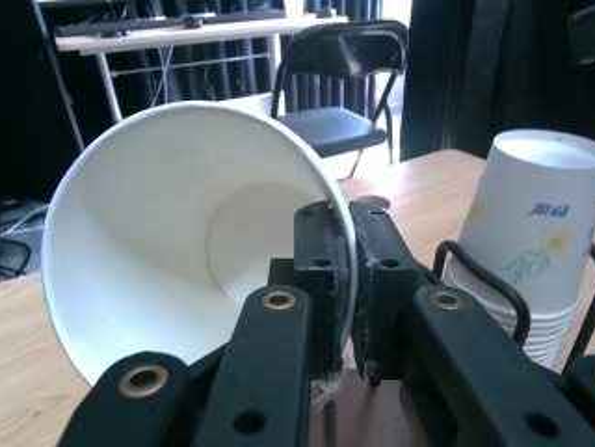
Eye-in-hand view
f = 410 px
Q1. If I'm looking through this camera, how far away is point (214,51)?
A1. 193.7 cm

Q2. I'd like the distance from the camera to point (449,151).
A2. 70.5 cm

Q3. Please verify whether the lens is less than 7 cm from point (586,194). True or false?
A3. False

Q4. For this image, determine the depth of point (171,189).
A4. 16.0 cm

